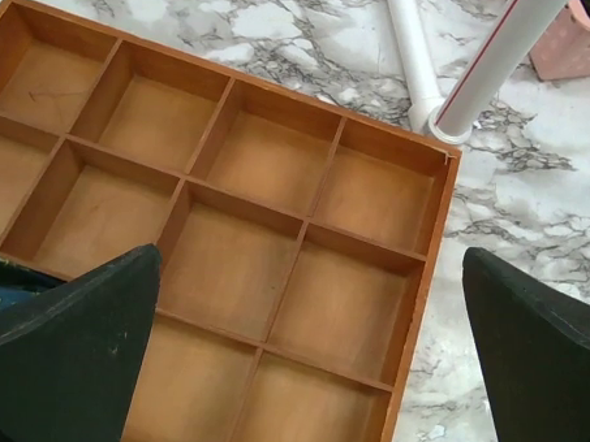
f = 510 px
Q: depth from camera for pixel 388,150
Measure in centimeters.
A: About 37.9cm.
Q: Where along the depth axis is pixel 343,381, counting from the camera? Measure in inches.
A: About 13.7in.
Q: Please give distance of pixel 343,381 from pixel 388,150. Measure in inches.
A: About 6.7in.
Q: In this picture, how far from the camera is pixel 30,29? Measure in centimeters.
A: About 39.0cm.
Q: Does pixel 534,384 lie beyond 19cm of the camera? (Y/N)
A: N.
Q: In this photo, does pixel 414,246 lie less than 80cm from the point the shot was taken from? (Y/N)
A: Y.
